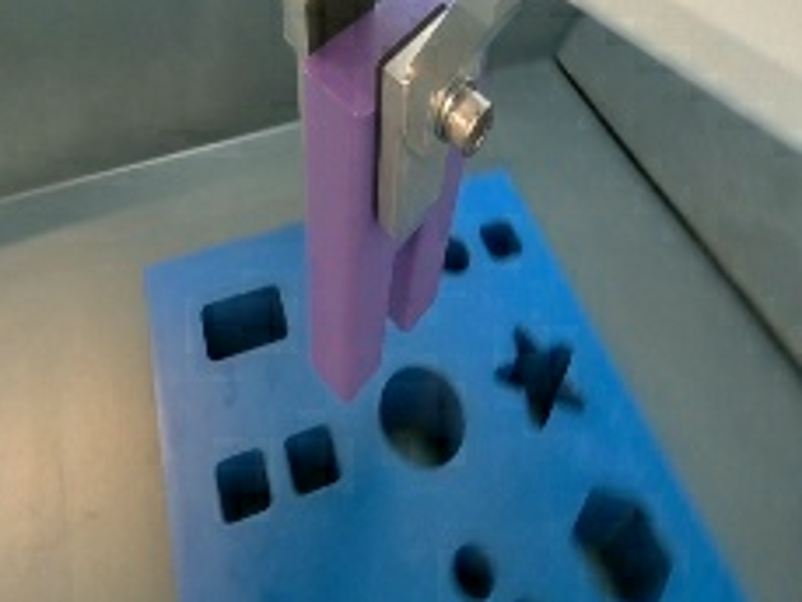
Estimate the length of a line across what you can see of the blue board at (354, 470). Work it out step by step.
Physical span ≈ 23.0 cm
Edges: (170, 491), (654, 437)
Span in the image = √((654 - 170)² + (491 - 437)²) = 487 px
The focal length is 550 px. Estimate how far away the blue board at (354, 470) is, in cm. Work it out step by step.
Distance = focal length · physical span / span in the image = 550 · 23.0 / 487 = 26.0 cm
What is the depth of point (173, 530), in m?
0.234
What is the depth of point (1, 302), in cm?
34.6
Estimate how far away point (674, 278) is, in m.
0.383
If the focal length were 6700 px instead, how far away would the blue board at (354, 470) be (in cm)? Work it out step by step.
Distance = focal length · physical span / span in the image = 6700 · 23.0 / 487 = 316.4 cm
